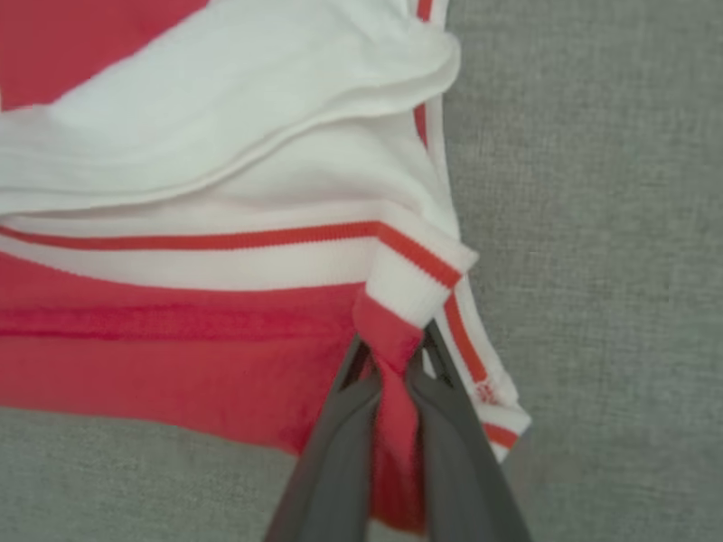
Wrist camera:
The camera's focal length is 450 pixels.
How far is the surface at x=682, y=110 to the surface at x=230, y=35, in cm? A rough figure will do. The distance is about 11 cm.
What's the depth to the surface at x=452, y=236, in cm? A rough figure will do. It's roughly 10 cm from the lens.
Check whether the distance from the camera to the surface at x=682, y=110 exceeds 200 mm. no
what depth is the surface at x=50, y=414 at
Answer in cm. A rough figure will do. Somewhere near 13 cm.
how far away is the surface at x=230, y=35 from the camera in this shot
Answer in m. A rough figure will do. 0.10 m.
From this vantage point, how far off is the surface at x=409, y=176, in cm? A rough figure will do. The depth is 10 cm.
